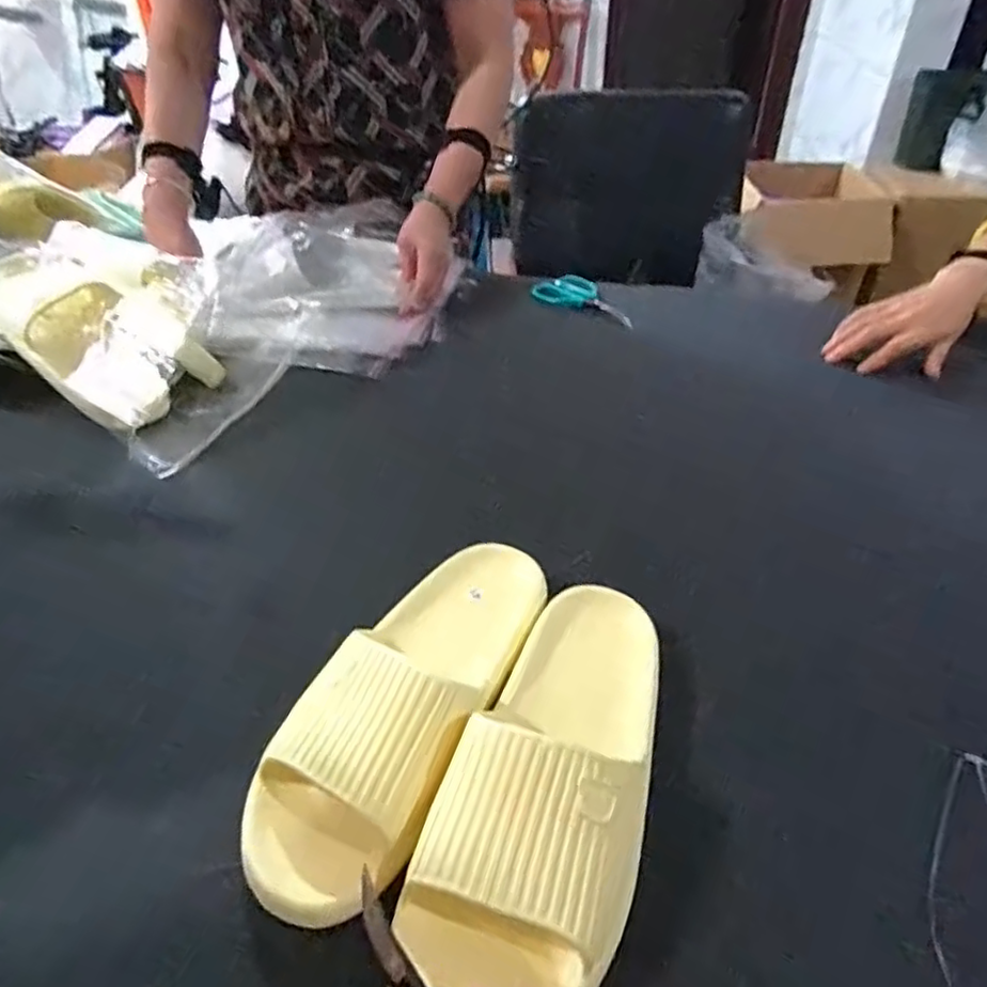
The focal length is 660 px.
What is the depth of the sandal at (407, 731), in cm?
40.2
